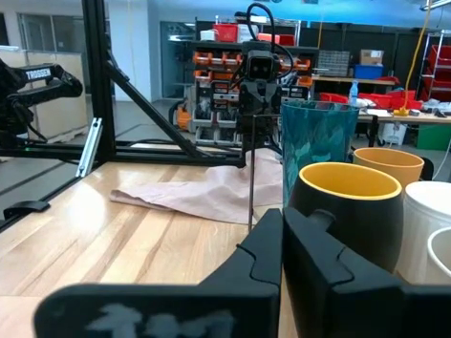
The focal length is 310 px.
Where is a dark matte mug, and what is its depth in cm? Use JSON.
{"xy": [332, 194], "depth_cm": 23.6}
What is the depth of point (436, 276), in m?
0.160
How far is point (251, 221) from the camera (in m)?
0.459
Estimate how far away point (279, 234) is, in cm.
8.1
